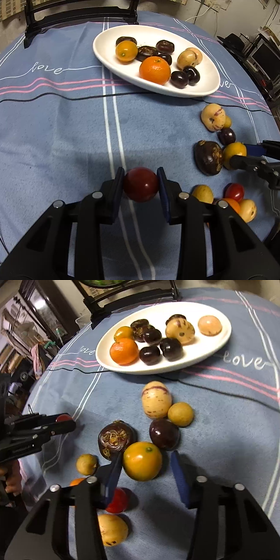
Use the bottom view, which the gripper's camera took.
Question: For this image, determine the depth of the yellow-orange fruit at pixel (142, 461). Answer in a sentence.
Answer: I'd estimate 10.5 centimeters.

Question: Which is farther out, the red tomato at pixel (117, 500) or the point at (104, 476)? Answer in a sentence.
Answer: The more distant is the red tomato at pixel (117, 500).

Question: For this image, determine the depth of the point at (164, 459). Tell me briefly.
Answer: About 13.1 centimeters.

